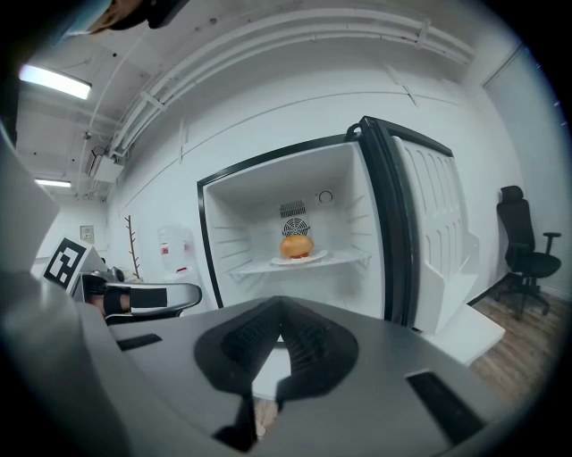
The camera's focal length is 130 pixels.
From the camera's point of view, is the round fan grille or the spot at pixel column 165, row 269 farther away? If it isn't there, say "missing".
Answer: the spot at pixel column 165, row 269
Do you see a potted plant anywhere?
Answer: no
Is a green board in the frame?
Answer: no
